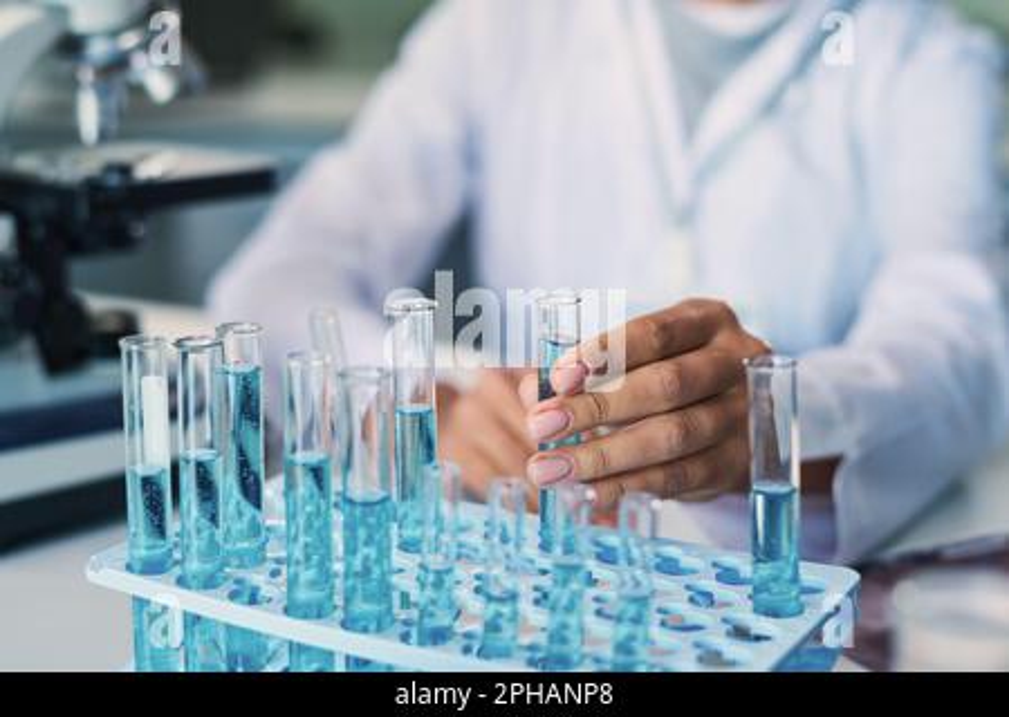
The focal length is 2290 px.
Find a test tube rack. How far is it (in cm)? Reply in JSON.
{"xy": [678, 606], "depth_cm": 76.0}
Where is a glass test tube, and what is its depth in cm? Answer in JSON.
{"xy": [245, 476], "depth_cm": 79.9}
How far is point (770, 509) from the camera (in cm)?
76.5
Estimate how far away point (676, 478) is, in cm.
87.6
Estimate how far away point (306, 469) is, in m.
0.763
